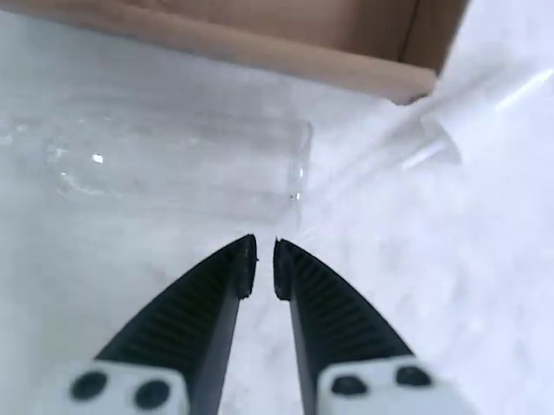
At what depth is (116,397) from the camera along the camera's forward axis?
0.071 m

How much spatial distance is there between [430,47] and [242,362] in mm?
154

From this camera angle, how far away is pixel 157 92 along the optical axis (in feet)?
0.542

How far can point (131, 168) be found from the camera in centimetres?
17.2

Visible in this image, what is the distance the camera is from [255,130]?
166 millimetres

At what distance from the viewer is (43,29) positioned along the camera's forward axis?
0.164 m

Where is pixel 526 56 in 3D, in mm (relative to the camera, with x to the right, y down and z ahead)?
(97, -61, 156)

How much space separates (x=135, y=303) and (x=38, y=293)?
47mm

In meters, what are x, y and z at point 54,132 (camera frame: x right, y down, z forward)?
(-0.101, -0.033, 0.171)

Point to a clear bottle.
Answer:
[173, 169]

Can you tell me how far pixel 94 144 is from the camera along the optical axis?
0.171 m

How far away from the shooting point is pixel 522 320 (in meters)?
0.174

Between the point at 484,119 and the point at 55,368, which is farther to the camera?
the point at 55,368

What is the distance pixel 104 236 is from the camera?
0.178 m

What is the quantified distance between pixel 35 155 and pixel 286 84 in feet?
0.378

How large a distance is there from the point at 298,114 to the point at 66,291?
0.444 ft
